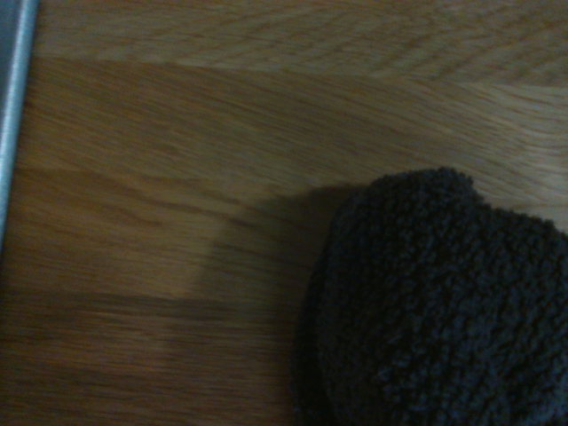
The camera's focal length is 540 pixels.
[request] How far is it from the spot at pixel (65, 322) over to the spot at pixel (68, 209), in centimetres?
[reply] 4.8 cm
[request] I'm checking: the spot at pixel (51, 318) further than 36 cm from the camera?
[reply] no
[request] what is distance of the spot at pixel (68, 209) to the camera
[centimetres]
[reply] 23.4 cm
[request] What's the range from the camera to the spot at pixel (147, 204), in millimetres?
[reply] 234 mm
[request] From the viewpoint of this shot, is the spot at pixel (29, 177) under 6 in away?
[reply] no
